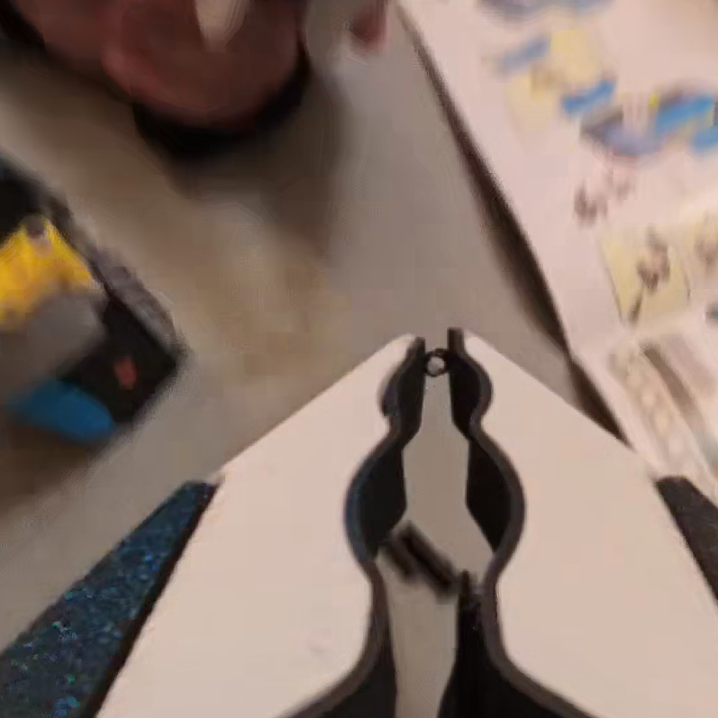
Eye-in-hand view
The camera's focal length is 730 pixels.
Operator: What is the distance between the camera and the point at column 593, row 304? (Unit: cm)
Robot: 21.9
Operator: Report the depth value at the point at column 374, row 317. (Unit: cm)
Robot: 24.3
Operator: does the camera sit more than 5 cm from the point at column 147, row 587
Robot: yes
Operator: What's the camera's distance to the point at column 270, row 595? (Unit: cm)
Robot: 7.9
